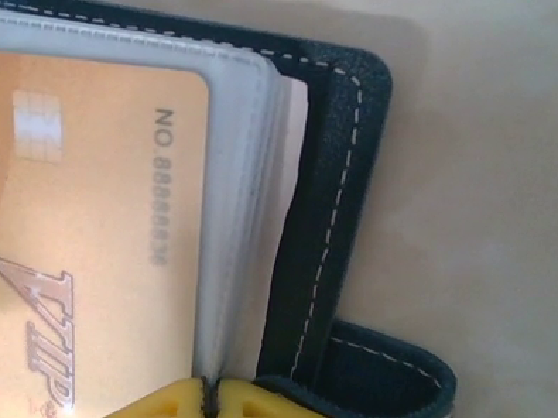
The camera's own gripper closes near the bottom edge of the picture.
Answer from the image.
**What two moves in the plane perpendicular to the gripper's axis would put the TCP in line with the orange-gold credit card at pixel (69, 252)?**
2.4cm to the left, 2.4cm up.

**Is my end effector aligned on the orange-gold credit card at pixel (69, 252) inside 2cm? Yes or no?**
No.

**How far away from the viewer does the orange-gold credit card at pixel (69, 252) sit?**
About 9.3cm.

